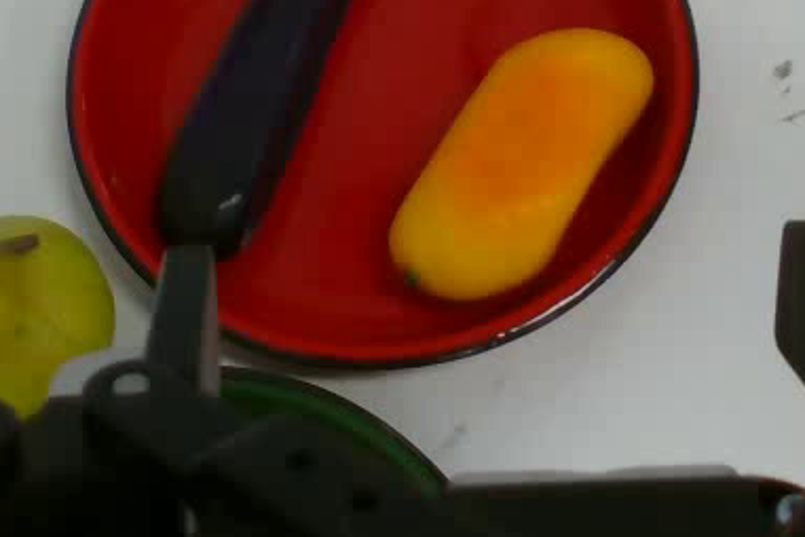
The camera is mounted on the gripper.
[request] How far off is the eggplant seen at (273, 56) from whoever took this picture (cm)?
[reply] 48.4
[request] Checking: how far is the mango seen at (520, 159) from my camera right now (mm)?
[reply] 442
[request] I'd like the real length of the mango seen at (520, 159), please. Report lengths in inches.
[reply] 4.5
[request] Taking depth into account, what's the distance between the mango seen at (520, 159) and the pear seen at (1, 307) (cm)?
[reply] 18.3
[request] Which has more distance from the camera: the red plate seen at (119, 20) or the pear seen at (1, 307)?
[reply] red plate
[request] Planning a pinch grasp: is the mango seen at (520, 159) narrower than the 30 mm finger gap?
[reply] no
